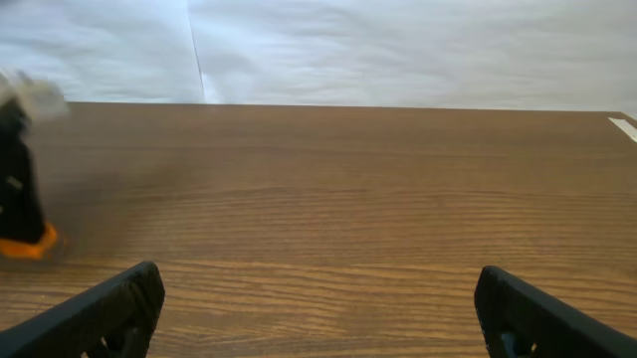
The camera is 25 cm above the table.
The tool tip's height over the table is 17 cm.
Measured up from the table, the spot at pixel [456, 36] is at 13 cm.
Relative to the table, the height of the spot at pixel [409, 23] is 14 cm.
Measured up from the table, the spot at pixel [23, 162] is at 13 cm.
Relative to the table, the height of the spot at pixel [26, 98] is 15 cm.
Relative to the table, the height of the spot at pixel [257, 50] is 10 cm.
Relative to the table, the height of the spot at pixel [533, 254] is 0 cm.
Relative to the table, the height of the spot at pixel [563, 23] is 15 cm.
